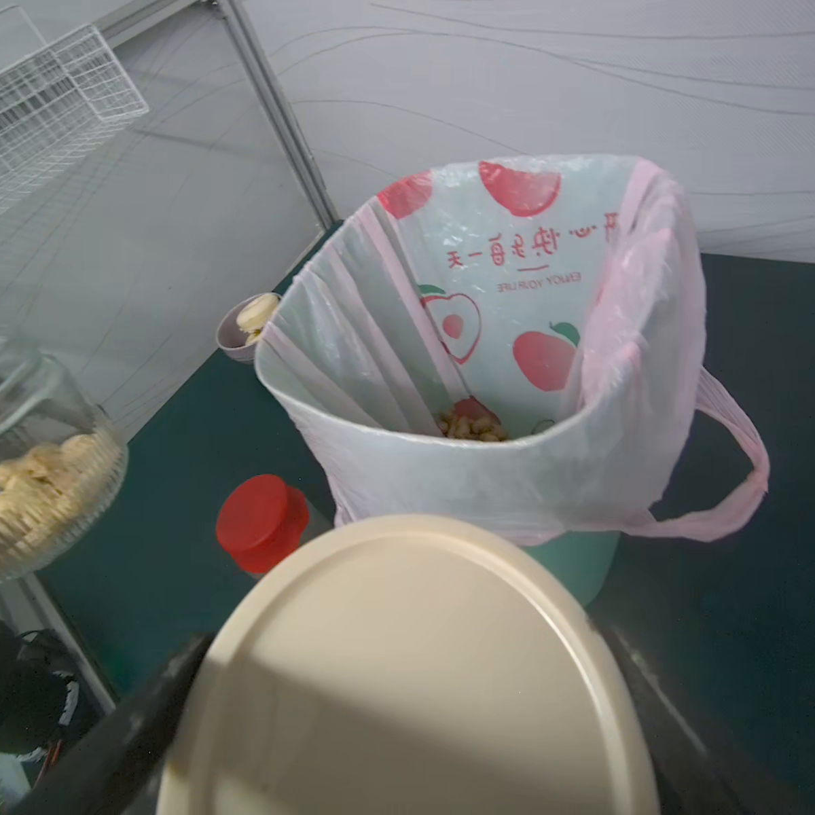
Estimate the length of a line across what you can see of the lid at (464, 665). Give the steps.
Physical size ≈ 7.8 cm
Edge pixels: (203, 665), (616, 665)
Apparent size = 616 - 203 = 413 px
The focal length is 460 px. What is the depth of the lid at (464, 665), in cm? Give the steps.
Depth = focal length · physical size / apparent size = 460 · 7.8 / 413 = 8.7 cm
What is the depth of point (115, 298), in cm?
71.7
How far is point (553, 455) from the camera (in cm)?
18.0
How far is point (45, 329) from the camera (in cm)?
65.8
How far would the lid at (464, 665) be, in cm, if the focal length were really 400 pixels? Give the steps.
Depth = focal length · physical size / apparent size = 400 · 7.8 / 413 = 7.6 cm
